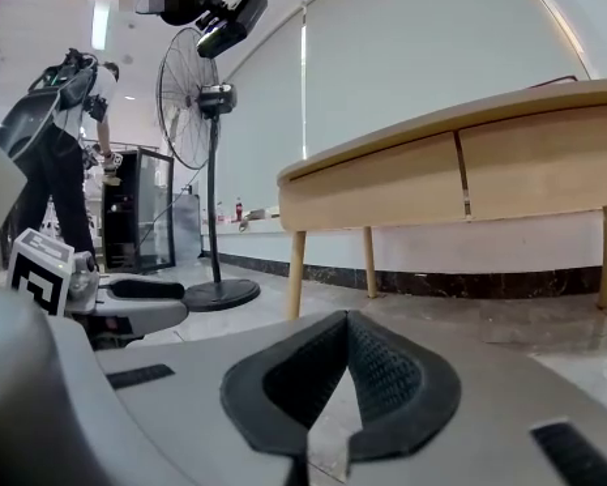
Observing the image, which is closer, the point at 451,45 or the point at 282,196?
the point at 282,196

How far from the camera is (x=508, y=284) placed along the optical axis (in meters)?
0.46

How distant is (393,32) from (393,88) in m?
0.46

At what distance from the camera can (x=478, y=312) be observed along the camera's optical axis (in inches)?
18.23

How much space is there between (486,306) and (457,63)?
114.7cm

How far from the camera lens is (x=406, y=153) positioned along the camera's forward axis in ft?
0.76

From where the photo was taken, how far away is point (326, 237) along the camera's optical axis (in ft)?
3.46

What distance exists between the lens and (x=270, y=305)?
878mm

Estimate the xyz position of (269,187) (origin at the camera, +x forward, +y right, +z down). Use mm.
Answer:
(1713, -308, -478)

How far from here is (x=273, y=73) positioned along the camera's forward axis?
1606 mm

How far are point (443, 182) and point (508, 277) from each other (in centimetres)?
61.1

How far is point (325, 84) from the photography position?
115.7 cm

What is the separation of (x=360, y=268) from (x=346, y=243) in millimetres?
142

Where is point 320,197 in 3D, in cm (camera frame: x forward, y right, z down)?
(37.6, 3.1, -8.7)

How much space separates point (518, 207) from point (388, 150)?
19.3cm

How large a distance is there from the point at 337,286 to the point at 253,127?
70.61 inches

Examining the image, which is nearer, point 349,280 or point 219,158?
point 349,280

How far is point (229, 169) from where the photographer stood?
2.31 meters

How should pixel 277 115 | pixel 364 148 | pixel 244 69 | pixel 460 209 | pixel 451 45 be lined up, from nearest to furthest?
pixel 460 209
pixel 364 148
pixel 451 45
pixel 277 115
pixel 244 69

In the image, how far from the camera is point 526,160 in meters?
0.12

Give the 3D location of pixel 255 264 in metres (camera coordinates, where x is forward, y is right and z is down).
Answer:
(1.639, -0.391, 0.176)

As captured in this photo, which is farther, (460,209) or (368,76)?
(368,76)

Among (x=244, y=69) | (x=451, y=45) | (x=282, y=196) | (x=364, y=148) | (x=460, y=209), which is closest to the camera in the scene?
(x=460, y=209)
